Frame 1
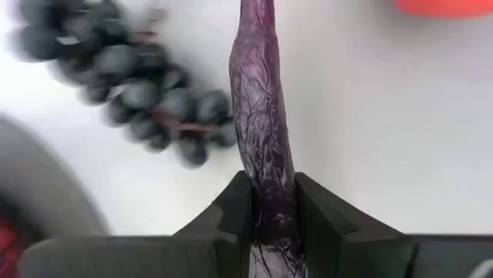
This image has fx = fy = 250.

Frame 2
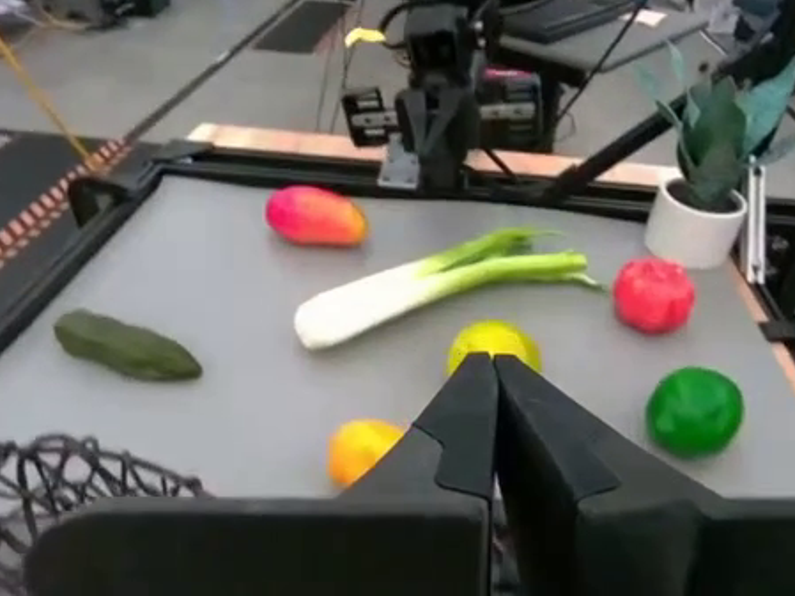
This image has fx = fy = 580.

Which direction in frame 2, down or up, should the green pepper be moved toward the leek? Up.
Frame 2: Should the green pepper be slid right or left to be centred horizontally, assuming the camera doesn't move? Left.
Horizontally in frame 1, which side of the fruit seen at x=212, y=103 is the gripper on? Right.
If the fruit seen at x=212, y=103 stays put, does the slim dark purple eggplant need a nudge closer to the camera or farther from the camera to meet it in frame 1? Farther.
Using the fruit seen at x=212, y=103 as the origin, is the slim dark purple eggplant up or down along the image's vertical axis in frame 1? Down.
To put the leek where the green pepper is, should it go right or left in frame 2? Right.
